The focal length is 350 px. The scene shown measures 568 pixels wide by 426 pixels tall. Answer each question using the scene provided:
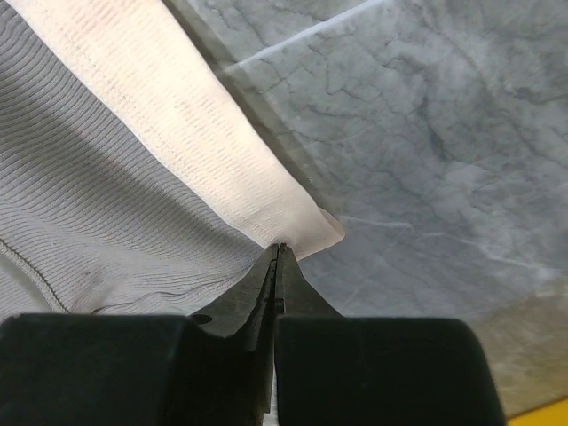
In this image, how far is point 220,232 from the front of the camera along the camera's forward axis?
147 mm

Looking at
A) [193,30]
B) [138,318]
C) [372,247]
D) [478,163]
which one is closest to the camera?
[138,318]

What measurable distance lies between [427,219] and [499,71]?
5.9 cm

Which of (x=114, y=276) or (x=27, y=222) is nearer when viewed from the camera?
(x=27, y=222)

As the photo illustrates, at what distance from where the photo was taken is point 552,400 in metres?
0.216

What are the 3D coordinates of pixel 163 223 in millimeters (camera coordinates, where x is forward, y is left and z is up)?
(144, 52, -5)

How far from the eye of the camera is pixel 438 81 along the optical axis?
0.372ft

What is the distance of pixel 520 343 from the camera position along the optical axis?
187 mm

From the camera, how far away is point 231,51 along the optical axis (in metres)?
0.110

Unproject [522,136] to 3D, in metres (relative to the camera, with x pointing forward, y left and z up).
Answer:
(0.123, -0.082, 0.027)

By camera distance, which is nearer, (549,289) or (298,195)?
(298,195)

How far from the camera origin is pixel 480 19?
0.103 metres

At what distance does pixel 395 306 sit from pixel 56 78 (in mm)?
168

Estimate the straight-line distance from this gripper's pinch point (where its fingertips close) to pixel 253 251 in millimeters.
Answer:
12

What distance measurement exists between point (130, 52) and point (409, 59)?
8.8cm

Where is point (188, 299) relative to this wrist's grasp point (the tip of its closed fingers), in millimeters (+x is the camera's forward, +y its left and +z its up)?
(23, 45, -25)

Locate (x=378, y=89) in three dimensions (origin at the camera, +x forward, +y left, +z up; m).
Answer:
(0.115, -0.029, 0.040)

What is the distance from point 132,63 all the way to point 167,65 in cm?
1.1

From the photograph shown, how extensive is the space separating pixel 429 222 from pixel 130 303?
14.7 centimetres

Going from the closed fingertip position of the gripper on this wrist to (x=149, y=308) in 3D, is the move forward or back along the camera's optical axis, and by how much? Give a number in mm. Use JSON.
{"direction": "forward", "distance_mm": 27}

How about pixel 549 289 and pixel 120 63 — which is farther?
pixel 549 289

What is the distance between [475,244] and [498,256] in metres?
0.014

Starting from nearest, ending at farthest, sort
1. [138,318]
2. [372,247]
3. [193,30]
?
[138,318] < [193,30] < [372,247]

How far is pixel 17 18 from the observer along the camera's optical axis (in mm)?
104

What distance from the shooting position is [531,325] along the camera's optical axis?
0.584ft

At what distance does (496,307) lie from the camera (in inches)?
6.75

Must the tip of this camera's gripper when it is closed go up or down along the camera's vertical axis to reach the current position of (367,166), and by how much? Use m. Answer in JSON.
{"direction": "up", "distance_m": 0.035}
